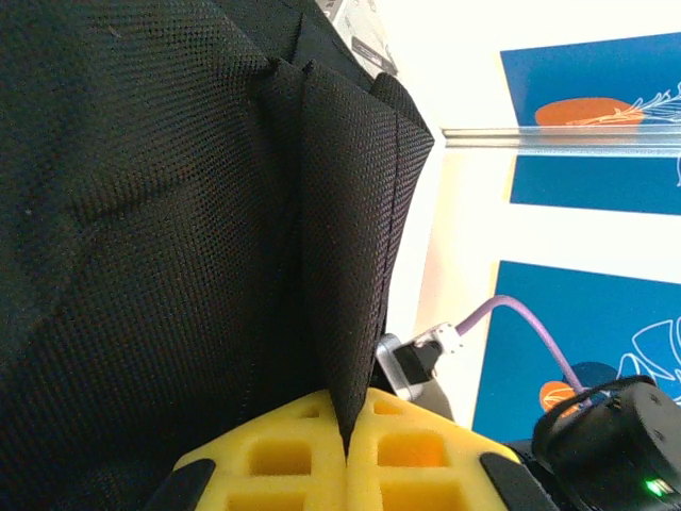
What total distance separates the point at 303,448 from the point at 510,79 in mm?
681

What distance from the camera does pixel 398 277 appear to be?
0.692m

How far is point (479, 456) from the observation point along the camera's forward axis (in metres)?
0.063

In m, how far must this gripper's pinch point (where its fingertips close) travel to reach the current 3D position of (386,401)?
0.015

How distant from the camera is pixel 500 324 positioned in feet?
2.560

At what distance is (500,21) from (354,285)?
1.801 ft

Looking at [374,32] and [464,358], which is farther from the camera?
[464,358]

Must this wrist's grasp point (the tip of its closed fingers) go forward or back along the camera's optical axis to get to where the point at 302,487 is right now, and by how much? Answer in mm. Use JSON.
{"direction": "back", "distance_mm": 35}

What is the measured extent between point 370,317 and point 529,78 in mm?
659

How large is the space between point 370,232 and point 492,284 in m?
0.769

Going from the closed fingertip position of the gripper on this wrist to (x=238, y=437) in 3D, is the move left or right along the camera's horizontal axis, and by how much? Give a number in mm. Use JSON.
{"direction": "left", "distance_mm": 19}

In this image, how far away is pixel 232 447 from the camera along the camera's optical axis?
0.217 ft

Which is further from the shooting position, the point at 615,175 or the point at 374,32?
the point at 615,175

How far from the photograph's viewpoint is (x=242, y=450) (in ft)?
0.215

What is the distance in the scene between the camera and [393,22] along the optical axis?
0.541 m

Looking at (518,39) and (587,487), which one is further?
(518,39)

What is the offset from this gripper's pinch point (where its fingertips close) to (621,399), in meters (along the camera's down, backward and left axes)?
(0.041, -0.119, -0.142)

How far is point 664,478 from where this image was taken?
0.187 m

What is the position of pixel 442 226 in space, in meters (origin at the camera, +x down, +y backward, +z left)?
(-0.055, -0.856, -0.206)

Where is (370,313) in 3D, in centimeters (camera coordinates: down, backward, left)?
(1.2, -8.0, -0.6)

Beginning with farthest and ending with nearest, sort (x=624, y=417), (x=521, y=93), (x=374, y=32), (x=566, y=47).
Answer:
(x=521, y=93) → (x=566, y=47) → (x=374, y=32) → (x=624, y=417)

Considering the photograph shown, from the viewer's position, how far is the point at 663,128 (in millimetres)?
680

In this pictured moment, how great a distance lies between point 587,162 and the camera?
2.478 feet

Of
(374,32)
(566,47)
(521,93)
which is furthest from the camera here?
(521,93)

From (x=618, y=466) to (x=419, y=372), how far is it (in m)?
0.103

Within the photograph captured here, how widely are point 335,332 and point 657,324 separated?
0.790 m

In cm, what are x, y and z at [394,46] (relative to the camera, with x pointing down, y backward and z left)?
(-29.5, -59.4, -7.5)
